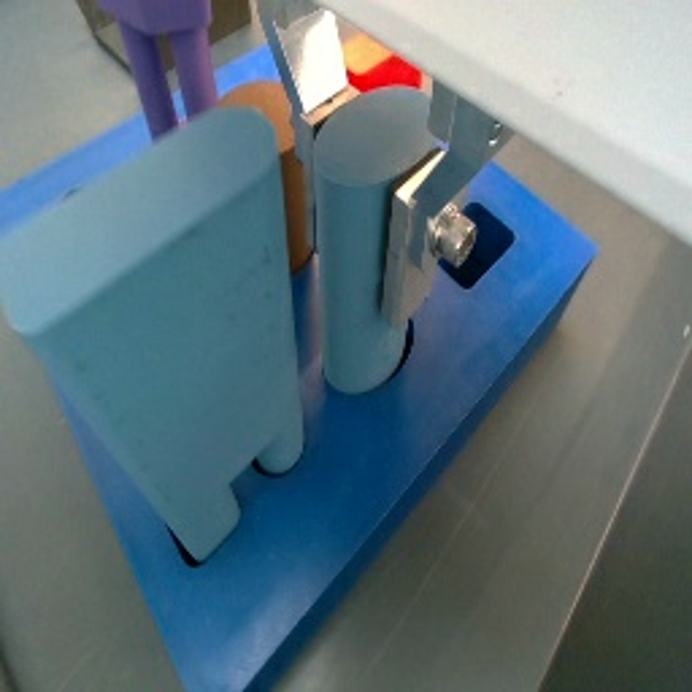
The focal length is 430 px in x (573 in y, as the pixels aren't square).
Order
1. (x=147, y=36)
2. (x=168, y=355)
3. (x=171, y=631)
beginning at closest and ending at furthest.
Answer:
1. (x=168, y=355)
2. (x=171, y=631)
3. (x=147, y=36)

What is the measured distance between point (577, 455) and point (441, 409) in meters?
0.095

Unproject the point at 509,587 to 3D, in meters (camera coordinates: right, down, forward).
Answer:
(0.078, 0.081, 0.191)

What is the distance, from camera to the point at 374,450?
0.550 ft

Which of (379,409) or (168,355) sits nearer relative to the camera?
(168,355)

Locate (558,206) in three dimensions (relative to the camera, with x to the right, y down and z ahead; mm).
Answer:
(157, -76, 300)

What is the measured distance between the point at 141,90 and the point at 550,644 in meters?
0.274

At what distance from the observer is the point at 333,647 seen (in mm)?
179

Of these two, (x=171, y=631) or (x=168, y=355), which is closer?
(x=168, y=355)

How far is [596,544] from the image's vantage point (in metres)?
0.200

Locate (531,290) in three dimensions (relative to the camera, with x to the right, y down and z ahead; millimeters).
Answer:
(92, -21, 202)

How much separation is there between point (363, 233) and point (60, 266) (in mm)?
78

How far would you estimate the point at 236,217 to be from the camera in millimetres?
82

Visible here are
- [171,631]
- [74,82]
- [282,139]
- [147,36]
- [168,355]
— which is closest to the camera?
[168,355]

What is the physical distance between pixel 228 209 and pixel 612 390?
23.7 centimetres

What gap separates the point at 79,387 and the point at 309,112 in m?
0.085

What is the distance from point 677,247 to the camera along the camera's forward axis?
28.5 centimetres

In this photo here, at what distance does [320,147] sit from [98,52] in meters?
0.369

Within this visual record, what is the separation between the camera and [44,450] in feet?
0.708

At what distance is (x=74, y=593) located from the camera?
0.615 ft

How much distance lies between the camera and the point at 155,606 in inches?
5.62

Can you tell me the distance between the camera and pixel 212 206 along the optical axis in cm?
7.8

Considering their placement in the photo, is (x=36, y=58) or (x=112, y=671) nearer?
(x=112, y=671)
